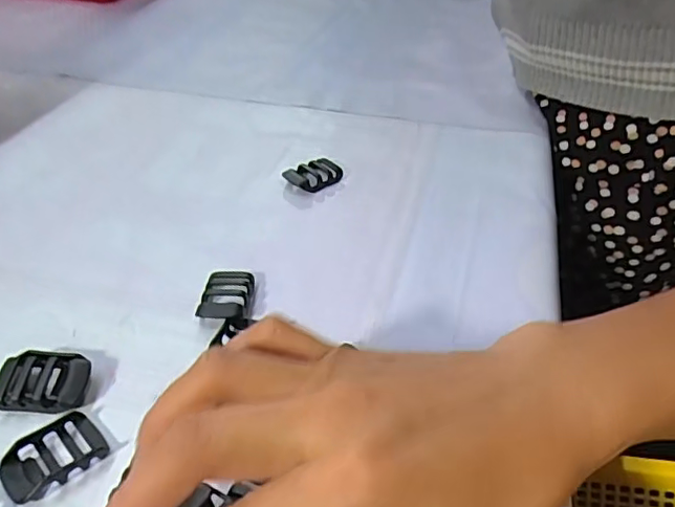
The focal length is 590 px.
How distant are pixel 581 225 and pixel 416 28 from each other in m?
0.32

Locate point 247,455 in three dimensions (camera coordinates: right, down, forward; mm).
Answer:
(-25, 56, 164)

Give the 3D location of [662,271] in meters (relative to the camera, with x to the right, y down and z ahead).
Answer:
(0.254, 0.014, 0.459)

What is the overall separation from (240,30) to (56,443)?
0.53 m

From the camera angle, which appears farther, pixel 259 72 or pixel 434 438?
pixel 259 72

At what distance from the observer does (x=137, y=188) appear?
40.2cm

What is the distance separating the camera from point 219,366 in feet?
0.59

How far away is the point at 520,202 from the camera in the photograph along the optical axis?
383 mm

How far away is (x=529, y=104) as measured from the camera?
0.49 metres

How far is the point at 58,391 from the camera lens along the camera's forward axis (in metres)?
0.26

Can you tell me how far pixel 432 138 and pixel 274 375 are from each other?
0.32 meters

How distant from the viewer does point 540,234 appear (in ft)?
1.17

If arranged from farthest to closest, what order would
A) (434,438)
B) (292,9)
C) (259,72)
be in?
(292,9) > (259,72) > (434,438)

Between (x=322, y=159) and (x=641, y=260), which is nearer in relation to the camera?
(x=322, y=159)

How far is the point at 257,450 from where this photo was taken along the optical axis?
0.16m

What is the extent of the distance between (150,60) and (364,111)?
0.806 feet

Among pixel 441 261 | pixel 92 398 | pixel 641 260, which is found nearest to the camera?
pixel 92 398

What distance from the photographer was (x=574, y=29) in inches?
16.38

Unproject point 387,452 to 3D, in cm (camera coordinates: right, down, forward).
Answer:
(1.3, 5.2, 15.5)

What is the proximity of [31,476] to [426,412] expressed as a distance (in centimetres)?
16.8

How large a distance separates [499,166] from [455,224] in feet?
0.28

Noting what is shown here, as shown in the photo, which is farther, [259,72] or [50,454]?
[259,72]

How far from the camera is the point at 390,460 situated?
154 mm
